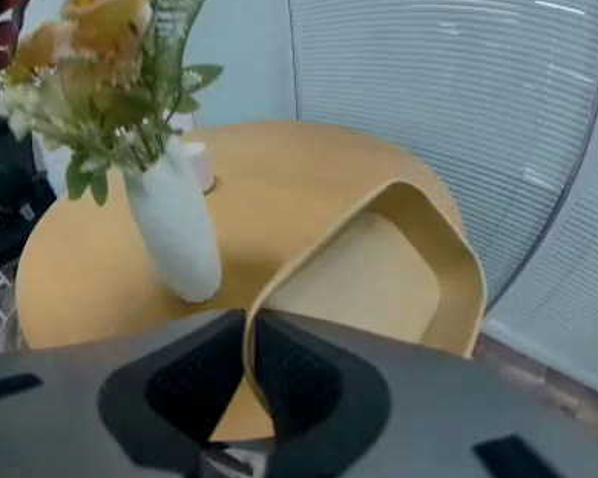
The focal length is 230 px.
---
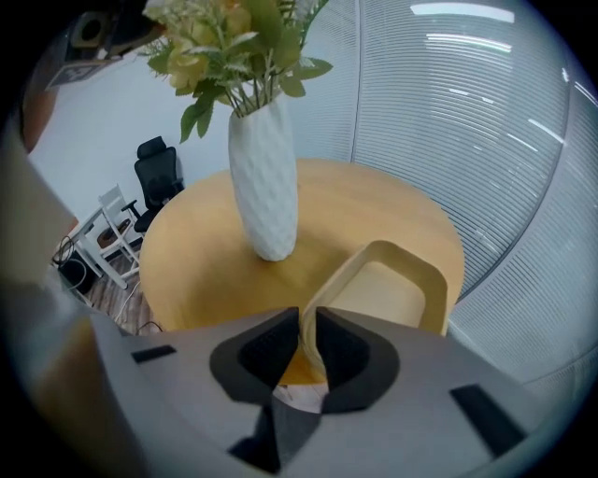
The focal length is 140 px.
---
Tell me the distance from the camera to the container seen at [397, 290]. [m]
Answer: 0.147 meters
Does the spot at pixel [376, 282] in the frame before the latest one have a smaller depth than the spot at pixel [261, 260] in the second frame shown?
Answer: yes
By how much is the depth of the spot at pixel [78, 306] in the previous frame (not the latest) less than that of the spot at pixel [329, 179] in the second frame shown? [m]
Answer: 0.289 meters
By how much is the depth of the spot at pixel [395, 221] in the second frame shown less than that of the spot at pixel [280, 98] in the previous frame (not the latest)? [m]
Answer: 0.661 meters
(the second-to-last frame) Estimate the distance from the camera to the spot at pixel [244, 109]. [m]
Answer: 1.127 meters
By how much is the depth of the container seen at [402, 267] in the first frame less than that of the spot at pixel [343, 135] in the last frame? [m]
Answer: 0.652 meters
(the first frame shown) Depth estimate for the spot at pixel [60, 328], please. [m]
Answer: 0.186 meters
